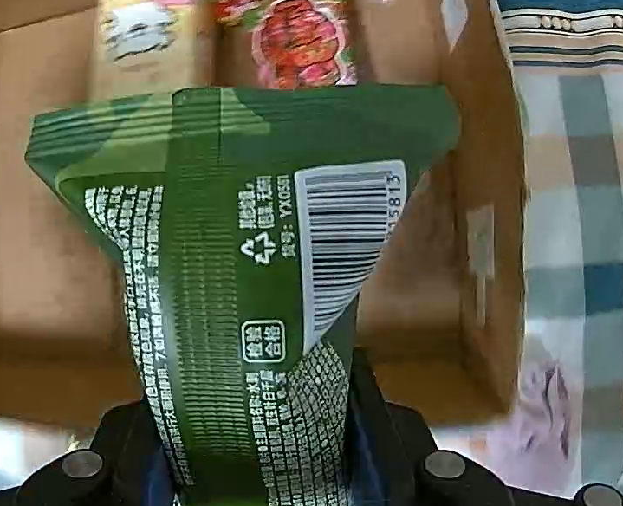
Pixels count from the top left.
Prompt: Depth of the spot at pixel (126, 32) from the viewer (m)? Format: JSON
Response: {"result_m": 0.262}

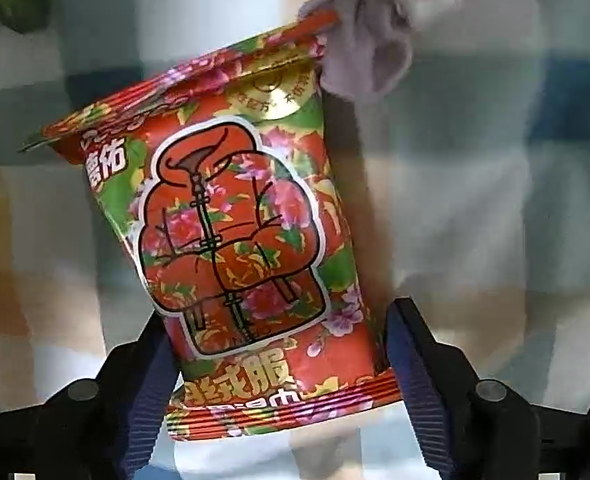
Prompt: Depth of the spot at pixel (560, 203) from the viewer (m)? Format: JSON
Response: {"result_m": 0.114}

